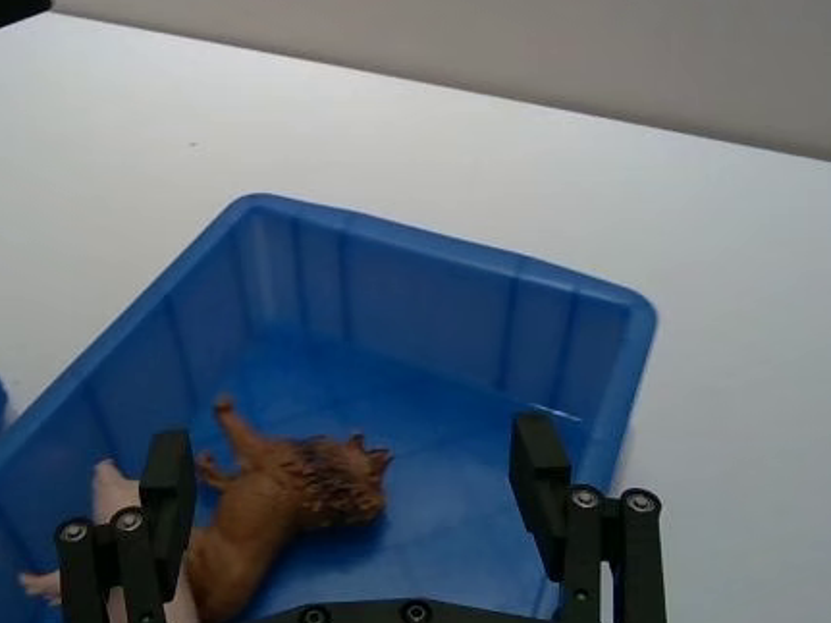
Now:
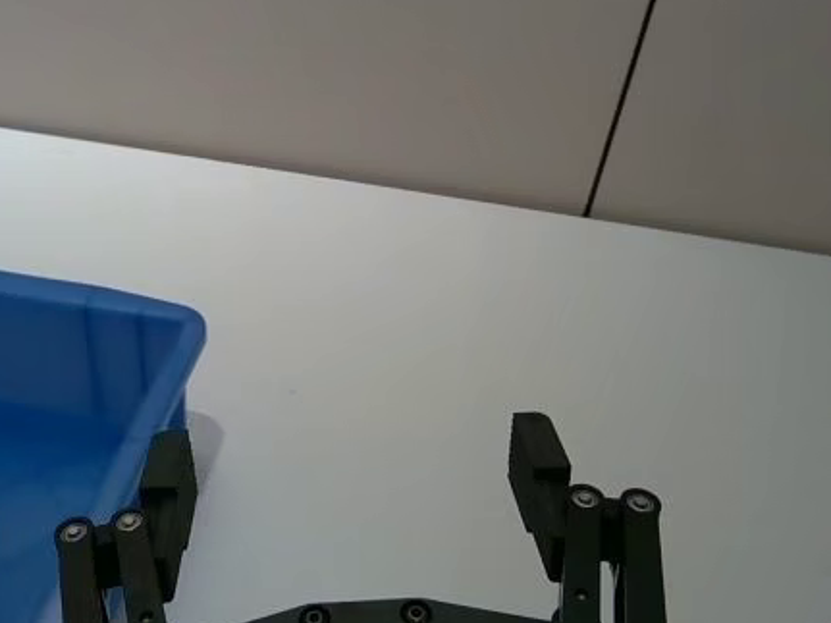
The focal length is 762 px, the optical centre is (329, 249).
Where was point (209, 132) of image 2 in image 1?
[585, 81]
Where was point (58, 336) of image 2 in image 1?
[478, 304]
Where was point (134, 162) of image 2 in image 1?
[501, 112]
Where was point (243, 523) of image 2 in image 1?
[672, 540]
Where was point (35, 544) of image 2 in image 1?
[445, 522]
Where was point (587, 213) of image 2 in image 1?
out of view
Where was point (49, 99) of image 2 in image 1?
[413, 41]
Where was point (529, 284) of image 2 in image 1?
out of view
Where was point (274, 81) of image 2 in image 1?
[677, 26]
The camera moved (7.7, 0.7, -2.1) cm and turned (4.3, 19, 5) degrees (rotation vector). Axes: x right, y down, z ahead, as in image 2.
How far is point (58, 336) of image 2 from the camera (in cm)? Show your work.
In image 1: (478, 304)
Lens distortion: small
Corrected for the turn = (478, 304) rotated by (-4.3, -19, -5) degrees = (230, 359)
Parallax in x = 230 - 58 = 172 px
Pixels from centre = 230 - 329 = -99 px
Depth = (focal length * move right - pixels from centre * move ahead) / parallax = (762 * 7.7 - (-99) * (-2.1)) / 172 = (5867.4 - 207.9) / 172 = 5659.5 / 172 = 32.9 cm
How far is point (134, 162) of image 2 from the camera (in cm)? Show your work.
In image 1: (501, 112)
Lens distortion: small
Corrected for the turn = (501, 112) rotated by (-4.3, -19, -5) degrees = (235, 169)
Parallax in x = 235 - 134 = 101 px
Pixels from centre = 235 - 329 = -94 px
Depth = (focal length * move right - pixels from centre * move ahead) / parallax = (762 * 7.7 - (-94) * (-2.1)) / 101 = (5867.4 - 197.4) / 101 = 5670 / 101 = 56.1 cm
